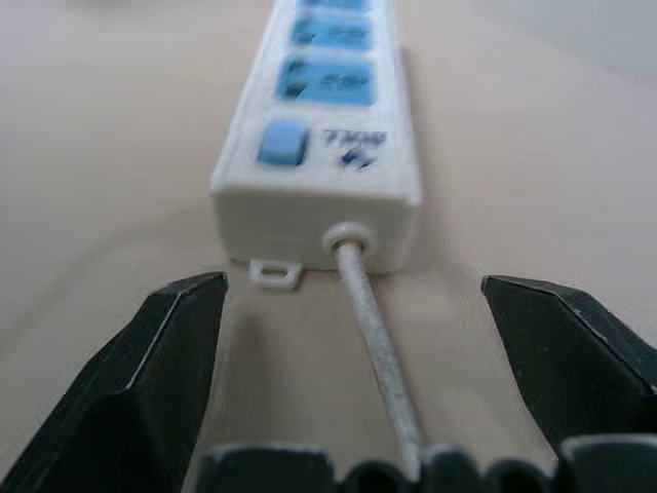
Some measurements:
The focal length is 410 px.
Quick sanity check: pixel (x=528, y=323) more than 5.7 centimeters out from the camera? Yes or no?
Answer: yes
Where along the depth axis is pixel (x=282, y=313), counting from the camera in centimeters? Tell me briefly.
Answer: The distance between the lens and pixel (x=282, y=313) is 12 centimeters.
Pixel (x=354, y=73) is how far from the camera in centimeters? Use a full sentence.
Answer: The distance from the camera to pixel (x=354, y=73) comes out to 15 centimeters.
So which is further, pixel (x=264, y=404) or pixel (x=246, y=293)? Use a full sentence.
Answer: Given pixel (x=264, y=404) and pixel (x=246, y=293), the farther one from the lens is pixel (x=246, y=293).
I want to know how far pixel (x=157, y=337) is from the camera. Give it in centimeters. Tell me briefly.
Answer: Pixel (x=157, y=337) lies at roughly 7 centimeters from the camera.
